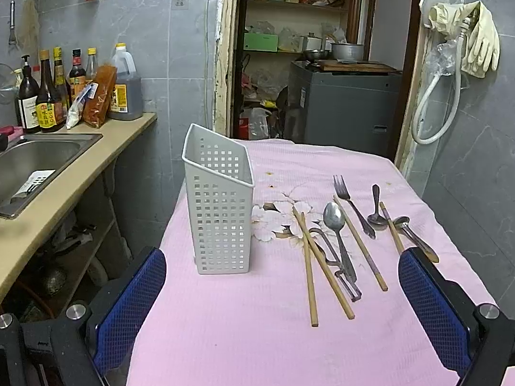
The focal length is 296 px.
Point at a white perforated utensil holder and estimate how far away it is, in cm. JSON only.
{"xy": [218, 212], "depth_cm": 31.9}
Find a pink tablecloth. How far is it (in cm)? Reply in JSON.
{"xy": [268, 356], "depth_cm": 26.2}
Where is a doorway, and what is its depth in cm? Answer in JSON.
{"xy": [326, 25], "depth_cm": 200.3}
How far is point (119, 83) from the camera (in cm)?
79.0
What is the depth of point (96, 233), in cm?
86.5
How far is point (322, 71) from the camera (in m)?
1.310
